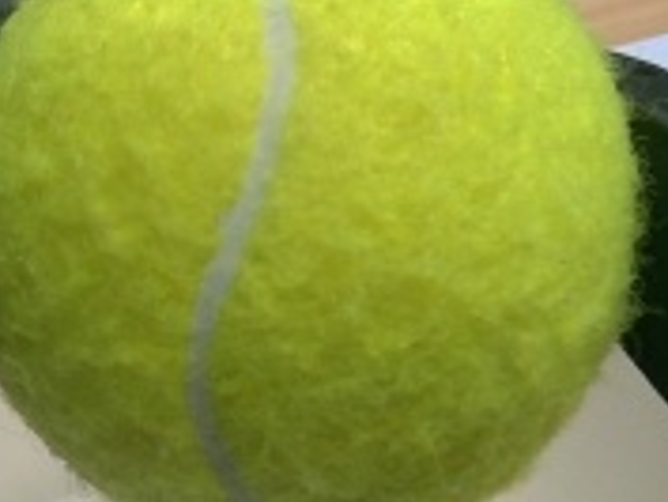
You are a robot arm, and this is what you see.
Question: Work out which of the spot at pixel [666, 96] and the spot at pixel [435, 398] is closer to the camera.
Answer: Closer: the spot at pixel [435, 398]

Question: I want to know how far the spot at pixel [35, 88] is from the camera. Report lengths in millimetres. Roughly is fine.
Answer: About 72 mm.

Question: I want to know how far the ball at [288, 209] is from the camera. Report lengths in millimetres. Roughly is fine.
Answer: Maybe 67 mm.

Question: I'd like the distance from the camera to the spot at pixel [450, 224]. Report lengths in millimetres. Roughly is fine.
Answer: I'd estimate 70 mm.

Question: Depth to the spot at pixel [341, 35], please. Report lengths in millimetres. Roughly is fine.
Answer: Approximately 68 mm.

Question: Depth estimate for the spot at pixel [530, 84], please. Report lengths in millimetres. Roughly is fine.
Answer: Approximately 75 mm.

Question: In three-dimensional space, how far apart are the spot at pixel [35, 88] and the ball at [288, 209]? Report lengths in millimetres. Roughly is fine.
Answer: About 27 mm.

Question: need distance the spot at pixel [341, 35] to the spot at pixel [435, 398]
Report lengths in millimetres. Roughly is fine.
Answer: ~32 mm

